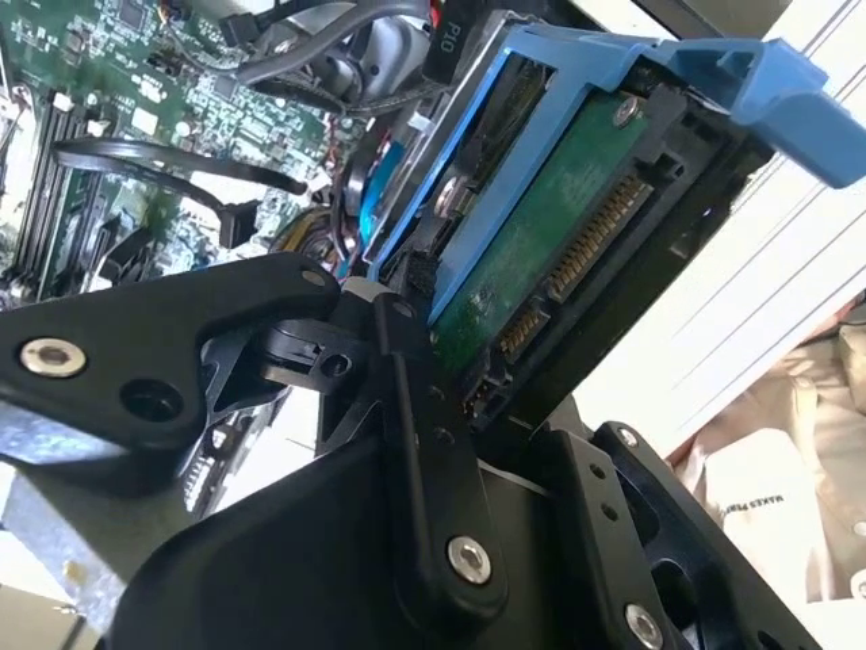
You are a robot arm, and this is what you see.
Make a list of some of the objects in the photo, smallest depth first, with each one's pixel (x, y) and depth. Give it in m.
- black cable: [171, 183]; 0.201 m
- black cable: [114, 148]; 0.213 m
- black cable: [337, 203]; 0.282 m
- black cable: [198, 62]; 0.307 m
- black cable: [355, 68]; 0.311 m
- black cable: [359, 44]; 0.311 m
- green motherboard: [114, 60]; 0.312 m

